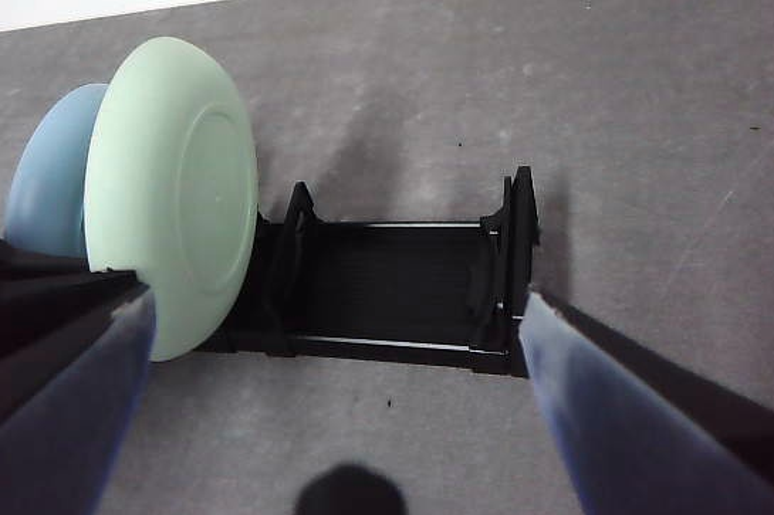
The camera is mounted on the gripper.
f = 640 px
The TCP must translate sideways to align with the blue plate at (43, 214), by 0.19 m left.
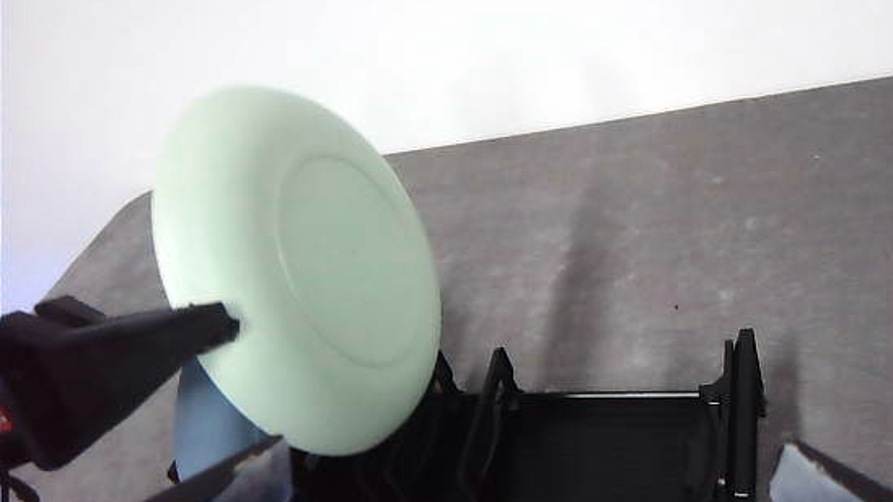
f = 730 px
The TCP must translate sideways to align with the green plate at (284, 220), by 0.12 m left.
